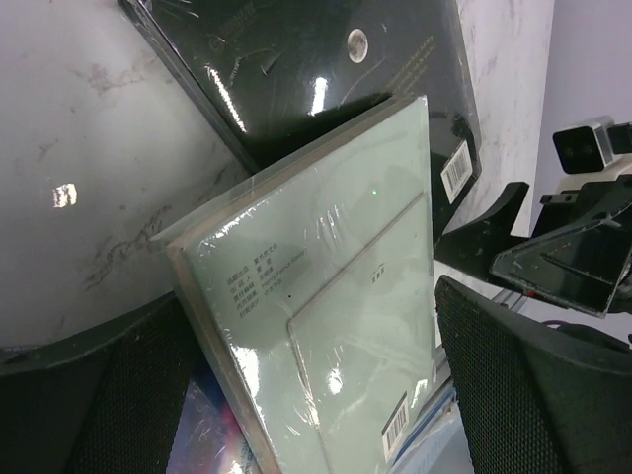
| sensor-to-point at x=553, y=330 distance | 93 millimeters |
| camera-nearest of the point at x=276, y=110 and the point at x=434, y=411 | the point at x=276, y=110 |
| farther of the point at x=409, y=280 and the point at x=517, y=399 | the point at x=409, y=280 |
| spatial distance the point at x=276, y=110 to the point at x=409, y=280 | 114 millimeters |
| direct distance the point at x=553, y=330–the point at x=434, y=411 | 356 millimeters |
